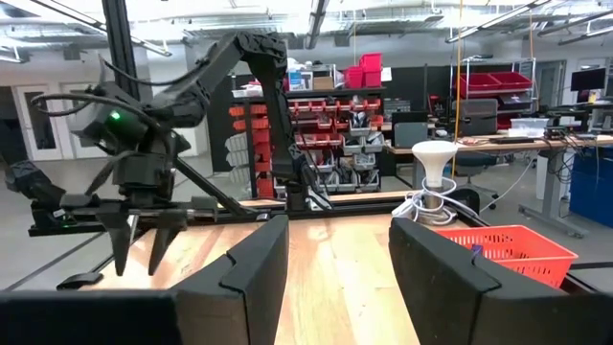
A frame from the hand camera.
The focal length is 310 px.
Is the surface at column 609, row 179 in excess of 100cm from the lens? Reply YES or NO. YES
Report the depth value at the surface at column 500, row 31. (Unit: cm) Somewhere near 497.8cm.
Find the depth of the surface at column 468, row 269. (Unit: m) 0.064m from the camera.
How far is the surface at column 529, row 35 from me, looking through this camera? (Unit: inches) Looks like 197.2in.
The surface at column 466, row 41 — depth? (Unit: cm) About 508.0cm.
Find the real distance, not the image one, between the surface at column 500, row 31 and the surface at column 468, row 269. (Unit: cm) Looks like 628.7cm.
